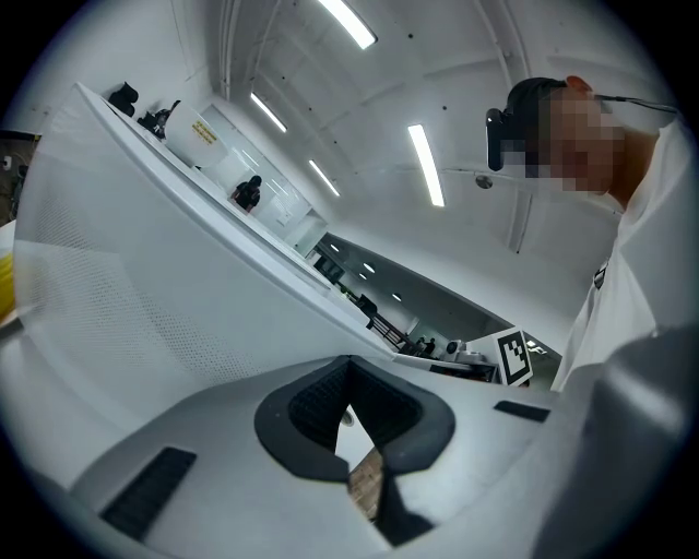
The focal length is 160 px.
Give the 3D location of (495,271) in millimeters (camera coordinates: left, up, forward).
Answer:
(-2775, 117, 2522)

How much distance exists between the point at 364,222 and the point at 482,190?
329.4cm

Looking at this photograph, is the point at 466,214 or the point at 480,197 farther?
the point at 466,214

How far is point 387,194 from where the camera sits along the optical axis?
4.260 meters

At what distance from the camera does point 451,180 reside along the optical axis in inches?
97.61

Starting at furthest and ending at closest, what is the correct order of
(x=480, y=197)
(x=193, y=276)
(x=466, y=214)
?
(x=466, y=214), (x=480, y=197), (x=193, y=276)

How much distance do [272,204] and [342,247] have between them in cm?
264.5

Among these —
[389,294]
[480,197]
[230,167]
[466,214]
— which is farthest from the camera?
[389,294]

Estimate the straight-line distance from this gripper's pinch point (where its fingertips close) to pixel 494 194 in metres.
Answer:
3.398

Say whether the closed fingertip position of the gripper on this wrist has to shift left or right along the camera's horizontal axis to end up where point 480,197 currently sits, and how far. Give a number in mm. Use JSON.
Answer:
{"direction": "right", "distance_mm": 2322}

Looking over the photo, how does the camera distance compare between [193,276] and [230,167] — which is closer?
[193,276]

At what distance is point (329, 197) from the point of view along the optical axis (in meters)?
5.187

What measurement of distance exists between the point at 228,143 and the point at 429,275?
6.053m

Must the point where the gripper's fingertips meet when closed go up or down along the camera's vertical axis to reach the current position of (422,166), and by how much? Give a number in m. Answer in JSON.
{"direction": "up", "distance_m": 1.488}

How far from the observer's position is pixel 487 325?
4060mm

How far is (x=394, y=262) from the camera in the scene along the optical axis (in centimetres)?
388.0

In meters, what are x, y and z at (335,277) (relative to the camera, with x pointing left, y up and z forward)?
(0.462, -0.014, 5.990)

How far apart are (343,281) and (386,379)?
6.048 m

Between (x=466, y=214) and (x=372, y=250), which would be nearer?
(x=466, y=214)

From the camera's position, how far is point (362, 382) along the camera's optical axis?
0.302ft

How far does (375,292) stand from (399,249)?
2.551 meters

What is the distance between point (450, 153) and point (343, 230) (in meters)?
3.755

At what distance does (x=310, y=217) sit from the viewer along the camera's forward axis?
5232 mm

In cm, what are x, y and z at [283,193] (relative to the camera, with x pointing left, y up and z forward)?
(196.1, 253.1, 448.7)

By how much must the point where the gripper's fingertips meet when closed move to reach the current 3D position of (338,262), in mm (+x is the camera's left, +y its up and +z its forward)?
(384, 590, 5773)

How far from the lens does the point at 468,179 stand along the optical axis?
2.222 metres

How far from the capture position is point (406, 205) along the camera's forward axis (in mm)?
4099
